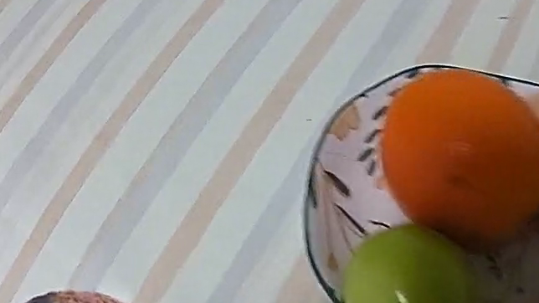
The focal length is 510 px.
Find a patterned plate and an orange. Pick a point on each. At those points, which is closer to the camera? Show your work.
Patterned plate: at (347, 202), depth ~ 25.2 cm
Orange: at (468, 165), depth ~ 19.2 cm
Depths: 19.2 < 25.2
Closer to the camera: orange
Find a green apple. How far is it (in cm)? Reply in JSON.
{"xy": [408, 279], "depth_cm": 18.9}
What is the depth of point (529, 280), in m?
0.248
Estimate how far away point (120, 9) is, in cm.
31.2
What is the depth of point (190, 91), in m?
0.291
